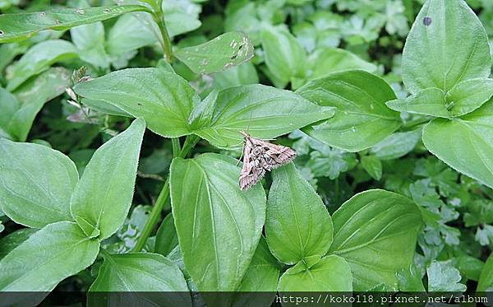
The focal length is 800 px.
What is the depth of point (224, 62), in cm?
26.8
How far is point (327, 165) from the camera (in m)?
0.295
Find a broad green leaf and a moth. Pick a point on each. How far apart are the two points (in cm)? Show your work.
Broad green leaf: pixel (259, 113), depth: about 25.9 cm
Moth: pixel (261, 159), depth: about 24.4 cm
Gap in the image plane: about 1.5 cm
Depth gap = 25.9 - 24.4 = 1.5 cm
Total distance = sqrt(gap in the image plane^2 + depth gap^2) = sqrt(1.5^2 + 1.5^2) = 2.1 cm
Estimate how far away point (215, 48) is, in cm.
27.6
